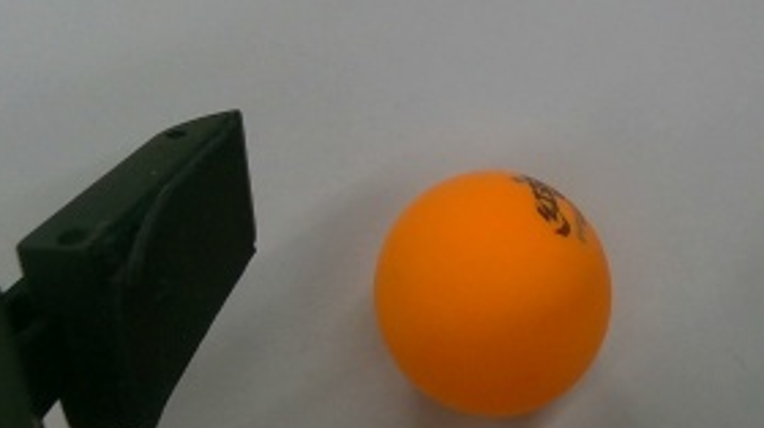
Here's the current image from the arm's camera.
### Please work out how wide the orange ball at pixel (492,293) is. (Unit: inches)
1.5

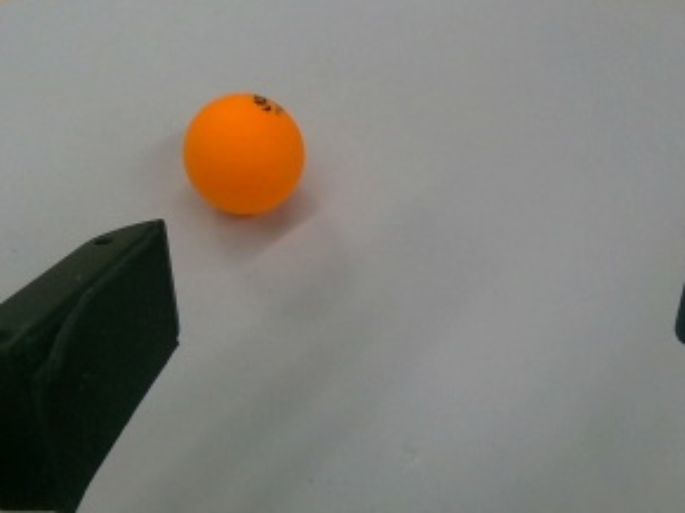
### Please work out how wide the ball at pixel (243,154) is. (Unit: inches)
1.5

